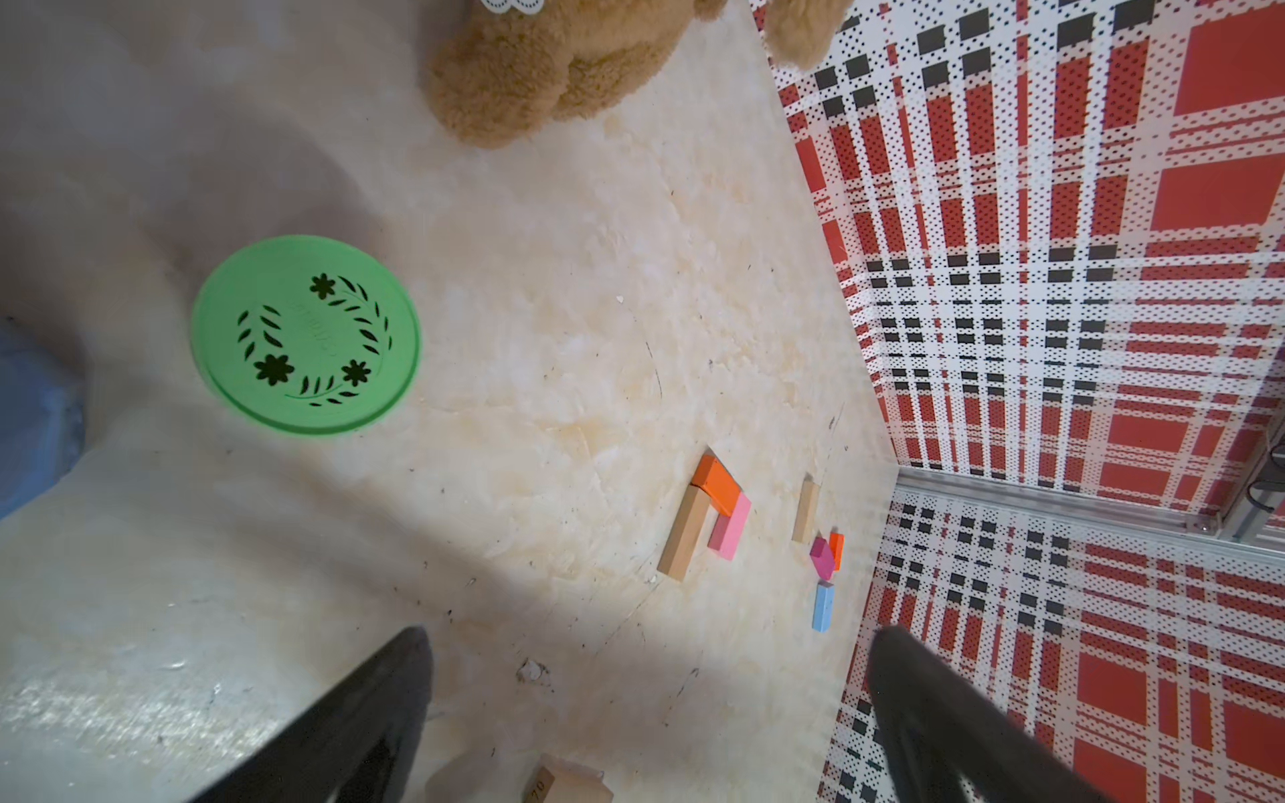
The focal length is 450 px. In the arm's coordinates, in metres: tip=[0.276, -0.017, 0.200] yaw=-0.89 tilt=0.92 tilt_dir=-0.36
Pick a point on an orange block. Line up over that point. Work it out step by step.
Orange block: at (711, 478)
Going straight down, the gripper lands at: (359, 496)
Error right in the image ≈ 0.277 m
Error up in the image ≈ -0.036 m (as if seen from straight overhead; perspective puts the point's pixel above the landing spot)
Image right, in the arm's axes = (cos(yaw), sin(yaw)) = (cos(-0.89), sin(-0.89)) = (0.629, -0.777)
Image up, in the arm's axes = (-sin(yaw), cos(yaw)) = (0.777, 0.629)
Move = error right × image right + error up × image up = 0.277 × (0.629, -0.777) + (-0.036) × (0.777, 0.629) = (0.146, -0.238) m
New position = tip + move = (0.276, -0.017) + (0.146, -0.238) = (0.422, -0.255) m
Length of the move = √(0.146² + (-0.238)²) = 0.279 m
Lined up before the move (within 0.02 m)? 0.279 ≥ 0.02, so no
